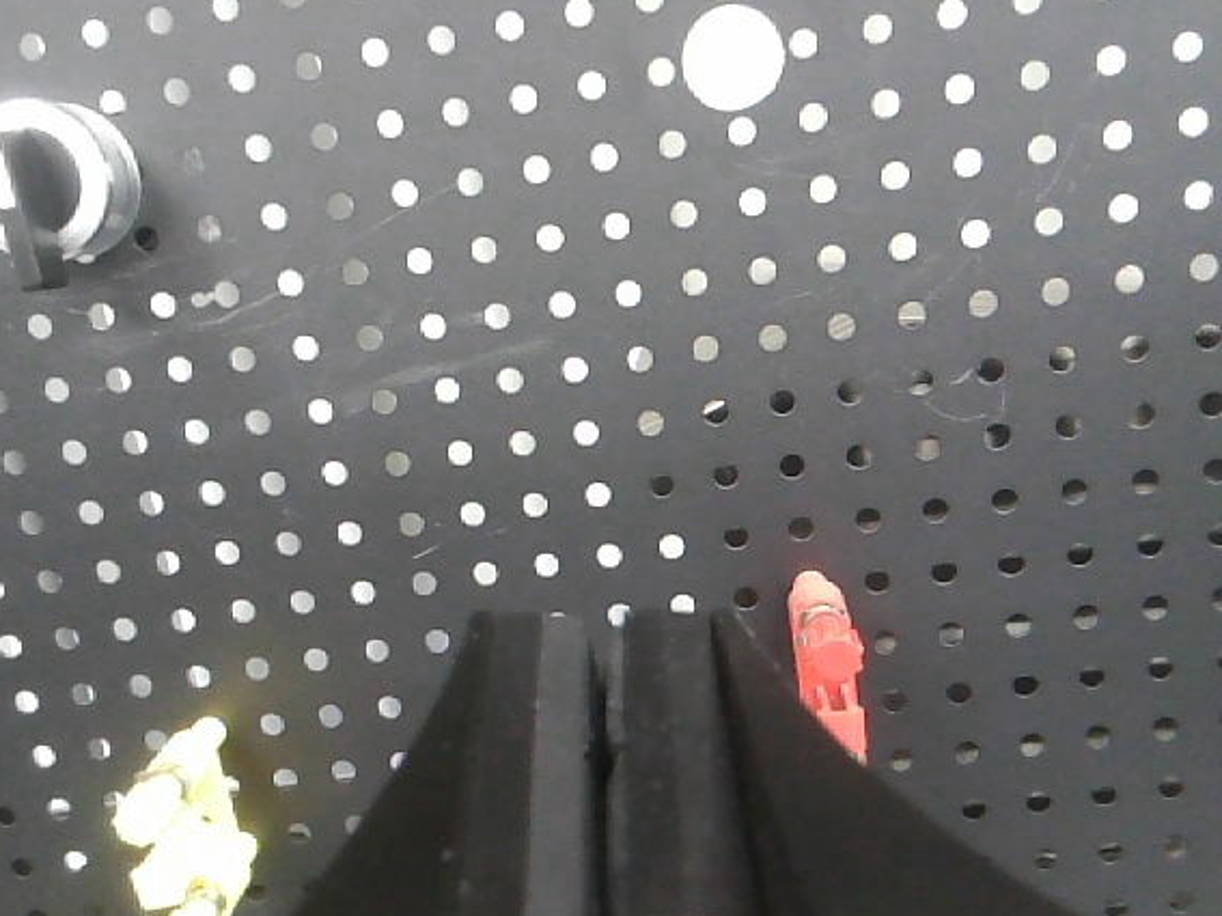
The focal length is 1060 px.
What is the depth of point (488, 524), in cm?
26.7
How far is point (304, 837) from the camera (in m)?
0.290
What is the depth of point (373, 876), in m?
0.072
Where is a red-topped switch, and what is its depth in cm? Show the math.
Position in the image: (828, 649)
Endpoints: (798, 672), (862, 662)
Span in the image = √((862 − 798)² + (672 − 662)²) = 65 px
Physical span ≈ 1.5 cm
Depth = focal length × physical span ÷ span in the image = 1060 × 1.5 ÷ 65 = 24.5 cm
